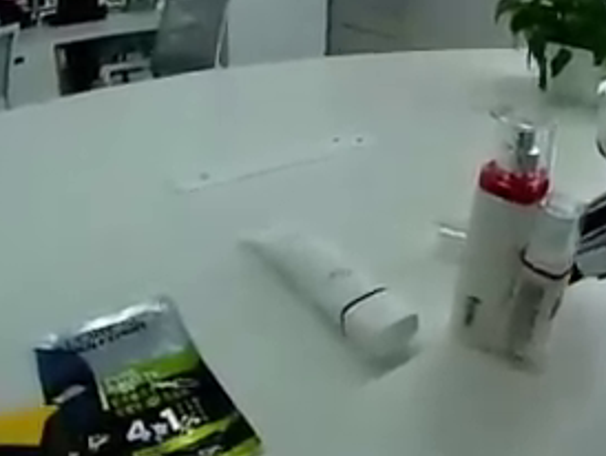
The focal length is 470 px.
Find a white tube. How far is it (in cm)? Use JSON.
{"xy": [354, 302], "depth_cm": 31.3}
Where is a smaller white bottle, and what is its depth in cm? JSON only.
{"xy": [547, 257], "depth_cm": 25.5}
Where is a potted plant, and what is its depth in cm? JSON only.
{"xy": [587, 29], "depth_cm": 84.4}
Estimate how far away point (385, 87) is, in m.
0.944
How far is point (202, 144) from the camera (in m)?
0.629
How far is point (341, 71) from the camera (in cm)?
105.5
